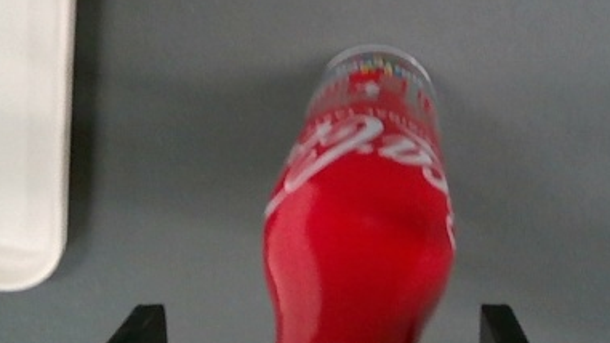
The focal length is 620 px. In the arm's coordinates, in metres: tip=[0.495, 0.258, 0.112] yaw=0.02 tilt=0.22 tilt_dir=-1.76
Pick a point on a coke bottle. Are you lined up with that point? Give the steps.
Coke bottle: pixel (359, 239)
Going straight down, the gripper lands at: (346, 135)
Gap right in the picture ≈ 0.012 m
Gap up in the picture ≈ 0.029 m, ignoring height (the point only appears below the landing spot because of the viewpoint)
Picture right, in the arm's axes = (cos(yaw), sin(yaw)) = (cos(0.02), sin(0.02)) = (1.000, 0.020)
Picture up, in the arm's axes = (-sin(yaw), cos(yaw)) = (-0.020, 1.000)
Move = gap right · picture right + gap up · picture up = 0.012 · (1.000, 0.020) + 0.029 · (-0.020, 1.000) = (0.011, 0.029) m
Target = tip + move = (0.495, 0.258) + (0.011, 0.029) = (0.506, 0.287) m
Length of the move = √(0.011² + 0.029²) = 0.031 m
Lined up (within 0.02 m)? 0.031 ≥ 0.02, so no
